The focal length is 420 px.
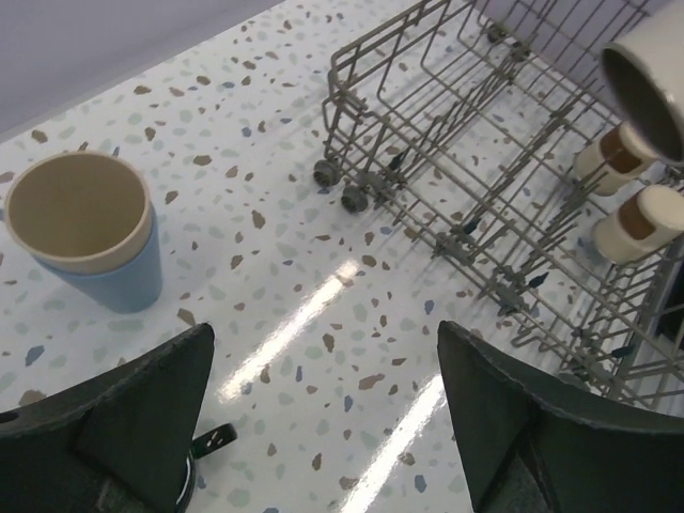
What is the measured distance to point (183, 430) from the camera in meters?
0.119

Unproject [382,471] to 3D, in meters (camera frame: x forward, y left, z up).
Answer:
(0.404, -0.032, -0.207)

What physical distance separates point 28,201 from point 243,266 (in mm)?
208

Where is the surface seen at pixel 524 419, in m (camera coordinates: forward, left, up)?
(0.080, -0.034, -0.031)

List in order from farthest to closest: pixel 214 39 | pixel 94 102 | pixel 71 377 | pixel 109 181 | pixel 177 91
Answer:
pixel 214 39 → pixel 177 91 → pixel 94 102 → pixel 71 377 → pixel 109 181

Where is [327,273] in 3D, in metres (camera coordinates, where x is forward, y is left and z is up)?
(0.478, 0.024, -0.015)

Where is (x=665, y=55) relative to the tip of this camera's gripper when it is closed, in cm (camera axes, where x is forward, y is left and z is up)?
(4.3, -15.5, 11.9)

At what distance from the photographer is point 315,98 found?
585 mm

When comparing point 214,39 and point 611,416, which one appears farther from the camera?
point 214,39

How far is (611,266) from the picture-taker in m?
0.582

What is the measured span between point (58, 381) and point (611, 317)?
1.988 ft

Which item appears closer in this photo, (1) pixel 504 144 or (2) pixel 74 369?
(2) pixel 74 369

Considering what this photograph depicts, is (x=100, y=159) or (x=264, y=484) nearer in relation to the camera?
(x=100, y=159)

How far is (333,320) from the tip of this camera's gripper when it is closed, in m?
0.312

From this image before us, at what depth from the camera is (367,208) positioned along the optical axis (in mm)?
529

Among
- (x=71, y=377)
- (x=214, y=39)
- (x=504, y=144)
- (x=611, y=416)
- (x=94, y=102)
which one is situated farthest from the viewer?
(x=504, y=144)

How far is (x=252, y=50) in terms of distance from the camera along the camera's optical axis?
594mm

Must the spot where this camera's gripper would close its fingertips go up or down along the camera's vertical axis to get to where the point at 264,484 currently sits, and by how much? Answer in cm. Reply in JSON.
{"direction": "down", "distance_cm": 18.0}

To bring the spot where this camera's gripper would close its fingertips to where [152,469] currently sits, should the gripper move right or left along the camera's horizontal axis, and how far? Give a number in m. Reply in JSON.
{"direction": "left", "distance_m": 0.039}

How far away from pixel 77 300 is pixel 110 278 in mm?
137

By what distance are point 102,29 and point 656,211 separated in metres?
0.668

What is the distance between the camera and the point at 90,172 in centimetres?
30.6

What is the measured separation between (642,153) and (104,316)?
2.091ft

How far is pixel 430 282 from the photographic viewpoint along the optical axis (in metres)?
0.506

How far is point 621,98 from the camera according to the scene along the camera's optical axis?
0.807ft

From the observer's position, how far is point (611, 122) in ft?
2.269

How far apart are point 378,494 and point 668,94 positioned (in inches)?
15.06
